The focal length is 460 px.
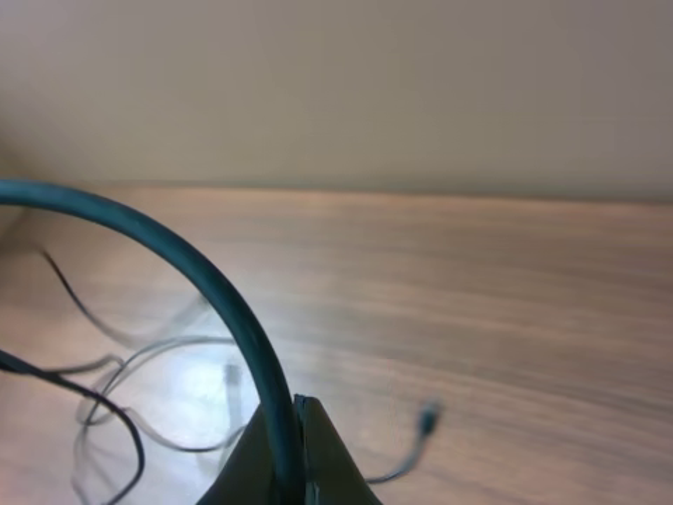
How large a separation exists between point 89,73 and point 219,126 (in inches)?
7.86

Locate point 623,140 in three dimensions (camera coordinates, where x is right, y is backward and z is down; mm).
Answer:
(290, -489, -114)

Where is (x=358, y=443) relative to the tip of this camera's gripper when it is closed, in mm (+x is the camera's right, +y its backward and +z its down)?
(30, -358, 154)

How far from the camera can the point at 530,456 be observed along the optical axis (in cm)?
41.2

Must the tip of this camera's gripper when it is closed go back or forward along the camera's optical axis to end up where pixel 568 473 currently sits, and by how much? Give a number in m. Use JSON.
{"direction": "forward", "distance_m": 0.304}

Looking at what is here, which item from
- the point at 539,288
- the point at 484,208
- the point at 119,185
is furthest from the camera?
the point at 119,185

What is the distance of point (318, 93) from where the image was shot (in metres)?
0.539

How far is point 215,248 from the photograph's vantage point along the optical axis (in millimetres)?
661

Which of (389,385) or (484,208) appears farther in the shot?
(484,208)

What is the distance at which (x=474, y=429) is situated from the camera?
435 mm

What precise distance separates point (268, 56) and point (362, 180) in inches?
8.40

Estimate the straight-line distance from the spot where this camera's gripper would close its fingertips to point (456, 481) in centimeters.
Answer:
37.9

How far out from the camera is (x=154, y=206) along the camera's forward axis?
759 millimetres

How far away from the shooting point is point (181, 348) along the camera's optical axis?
0.573 m

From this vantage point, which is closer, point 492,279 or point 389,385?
point 389,385

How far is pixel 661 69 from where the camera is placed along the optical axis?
420mm

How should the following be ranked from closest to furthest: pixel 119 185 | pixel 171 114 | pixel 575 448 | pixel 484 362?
1. pixel 575 448
2. pixel 484 362
3. pixel 171 114
4. pixel 119 185

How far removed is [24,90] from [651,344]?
0.894 metres

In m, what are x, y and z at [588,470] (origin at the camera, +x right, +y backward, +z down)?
(0.207, -0.396, 0.181)

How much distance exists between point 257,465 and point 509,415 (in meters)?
0.425

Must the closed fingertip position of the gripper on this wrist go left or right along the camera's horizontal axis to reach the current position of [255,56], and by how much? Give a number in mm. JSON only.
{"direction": "left", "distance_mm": 85}

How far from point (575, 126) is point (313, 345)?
36.3cm

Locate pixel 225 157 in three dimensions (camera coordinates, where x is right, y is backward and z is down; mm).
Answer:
(-173, -688, -146)

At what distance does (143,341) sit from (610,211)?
23.29 inches

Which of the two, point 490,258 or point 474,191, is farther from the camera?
point 474,191

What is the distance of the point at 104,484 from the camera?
1.610 feet

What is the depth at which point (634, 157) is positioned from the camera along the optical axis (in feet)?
1.647
